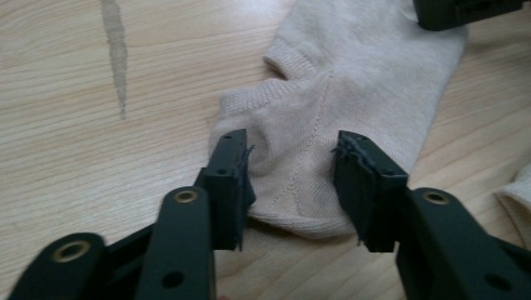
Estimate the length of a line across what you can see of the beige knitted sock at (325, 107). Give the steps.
Physical size ≈ 6.6 cm
Edge pixels: (265, 81), (419, 147)
Size in the image = √((419 − 265)² + (147 − 81)²) = 168 px
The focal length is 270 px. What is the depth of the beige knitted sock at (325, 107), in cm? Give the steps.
Depth = focal length × physical size ÷ size in the image = 270 × 6.6 ÷ 168 = 10.6 cm
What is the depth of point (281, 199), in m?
0.092
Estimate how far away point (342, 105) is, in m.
0.102
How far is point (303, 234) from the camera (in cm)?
9.5
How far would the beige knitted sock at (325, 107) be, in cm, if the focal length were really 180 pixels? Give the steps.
Depth = focal length × physical size ÷ size in the image = 180 × 6.6 ÷ 168 = 7.1 cm
